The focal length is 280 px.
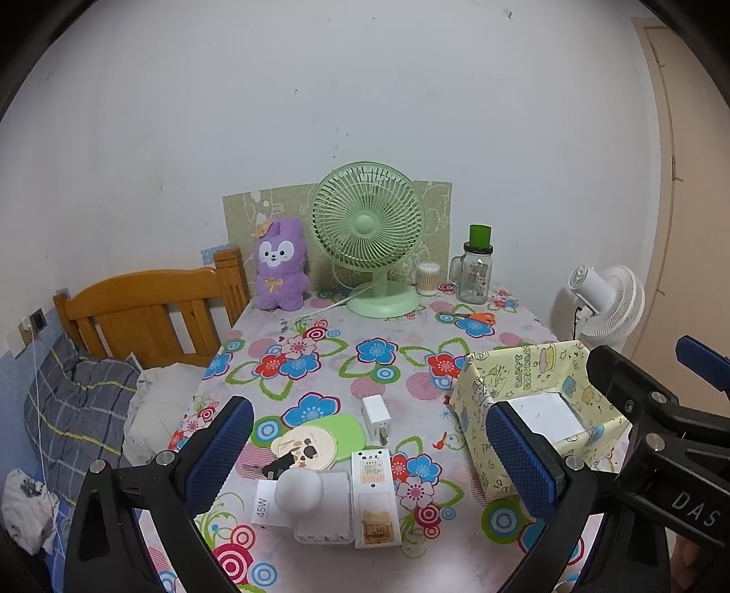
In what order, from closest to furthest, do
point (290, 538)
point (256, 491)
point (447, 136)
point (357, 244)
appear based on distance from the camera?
1. point (290, 538)
2. point (256, 491)
3. point (357, 244)
4. point (447, 136)

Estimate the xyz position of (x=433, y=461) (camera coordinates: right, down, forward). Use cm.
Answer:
(7.8, 17.0, 30.0)

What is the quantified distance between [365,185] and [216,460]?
1.532 feet

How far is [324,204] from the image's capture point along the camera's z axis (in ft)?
1.560

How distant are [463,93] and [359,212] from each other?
1.573ft

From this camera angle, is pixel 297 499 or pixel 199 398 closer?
pixel 297 499

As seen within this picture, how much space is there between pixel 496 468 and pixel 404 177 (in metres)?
0.452

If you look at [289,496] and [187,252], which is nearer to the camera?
[289,496]

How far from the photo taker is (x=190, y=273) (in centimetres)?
65.3

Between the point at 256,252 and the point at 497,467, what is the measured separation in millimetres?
651

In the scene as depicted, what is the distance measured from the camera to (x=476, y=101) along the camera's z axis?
1.746 ft

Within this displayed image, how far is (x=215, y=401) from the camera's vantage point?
0.389 meters

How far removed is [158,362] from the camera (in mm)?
777

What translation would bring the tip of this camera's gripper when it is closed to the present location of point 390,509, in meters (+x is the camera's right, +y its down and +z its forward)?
(0.023, 0.154, 0.101)

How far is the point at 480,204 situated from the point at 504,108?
0.995ft

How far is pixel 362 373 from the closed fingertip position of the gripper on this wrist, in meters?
0.324

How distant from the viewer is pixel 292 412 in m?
0.378

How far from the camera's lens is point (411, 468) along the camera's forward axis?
293mm

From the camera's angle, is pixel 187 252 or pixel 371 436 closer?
pixel 371 436

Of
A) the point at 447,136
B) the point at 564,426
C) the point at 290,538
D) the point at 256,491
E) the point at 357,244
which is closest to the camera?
the point at 290,538

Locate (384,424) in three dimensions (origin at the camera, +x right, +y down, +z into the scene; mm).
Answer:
(20, 128, 322)

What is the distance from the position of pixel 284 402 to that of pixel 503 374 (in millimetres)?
313

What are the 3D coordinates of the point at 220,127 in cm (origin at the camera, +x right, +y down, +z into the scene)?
(-37.3, -48.3, 51.6)

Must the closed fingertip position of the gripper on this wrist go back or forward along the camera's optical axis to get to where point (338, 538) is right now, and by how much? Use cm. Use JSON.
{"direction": "forward", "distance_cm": 6.9}

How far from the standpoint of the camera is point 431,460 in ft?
0.987

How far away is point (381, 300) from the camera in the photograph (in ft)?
2.090

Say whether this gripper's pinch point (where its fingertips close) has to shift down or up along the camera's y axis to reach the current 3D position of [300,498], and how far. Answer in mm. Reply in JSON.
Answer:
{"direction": "down", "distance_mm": 141}
